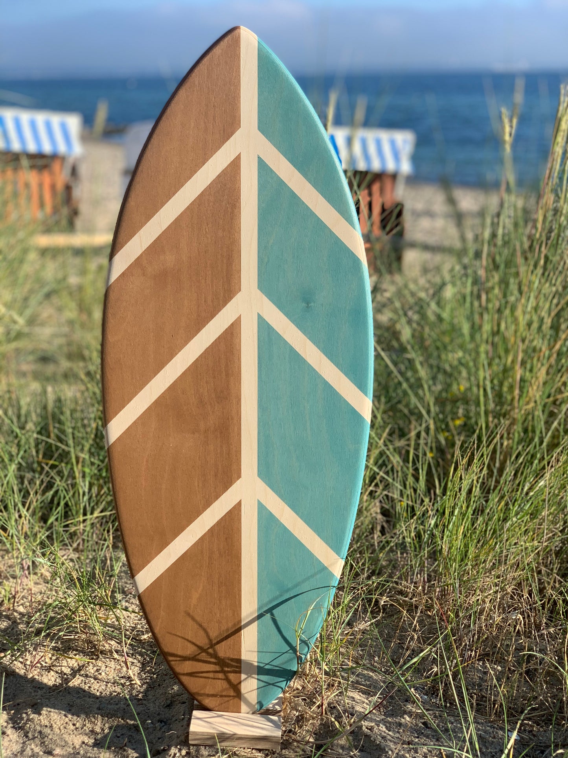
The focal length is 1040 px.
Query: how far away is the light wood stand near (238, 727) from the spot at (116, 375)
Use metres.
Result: I get 0.42 metres.
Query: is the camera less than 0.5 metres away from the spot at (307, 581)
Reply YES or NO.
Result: NO.
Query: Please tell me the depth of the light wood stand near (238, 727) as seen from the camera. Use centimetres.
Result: It's 117 centimetres away.
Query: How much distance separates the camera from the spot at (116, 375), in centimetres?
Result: Somewhere near 118 centimetres.
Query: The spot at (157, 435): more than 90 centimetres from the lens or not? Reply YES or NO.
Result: YES.
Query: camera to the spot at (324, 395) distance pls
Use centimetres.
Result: Its depth is about 117 centimetres.
